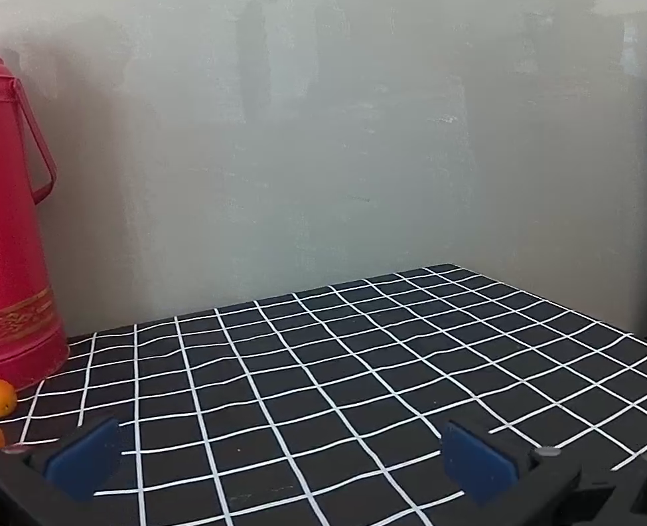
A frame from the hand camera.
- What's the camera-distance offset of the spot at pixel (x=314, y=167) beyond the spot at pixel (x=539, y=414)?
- Estimated 28.8 centimeters.
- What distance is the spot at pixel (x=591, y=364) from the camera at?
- It's about 34.7 centimeters away.
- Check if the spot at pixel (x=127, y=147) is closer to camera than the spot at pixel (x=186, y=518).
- No.
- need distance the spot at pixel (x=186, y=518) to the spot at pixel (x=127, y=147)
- Around 40.4 centimeters, point to point.
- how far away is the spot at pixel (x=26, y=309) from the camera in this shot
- Estimated at 38.1 centimeters.
